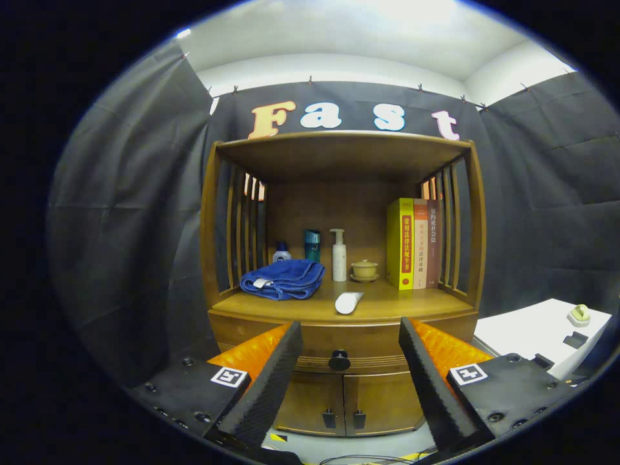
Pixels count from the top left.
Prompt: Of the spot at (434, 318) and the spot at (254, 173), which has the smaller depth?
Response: spot at (434, 318)

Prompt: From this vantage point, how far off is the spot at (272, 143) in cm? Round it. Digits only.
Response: 44

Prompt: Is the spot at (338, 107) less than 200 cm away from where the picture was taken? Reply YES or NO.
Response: YES

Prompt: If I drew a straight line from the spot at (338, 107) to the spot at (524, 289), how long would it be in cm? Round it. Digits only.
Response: 178

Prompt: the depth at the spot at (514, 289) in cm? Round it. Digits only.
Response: 82

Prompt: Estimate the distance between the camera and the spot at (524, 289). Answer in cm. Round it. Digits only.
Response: 78

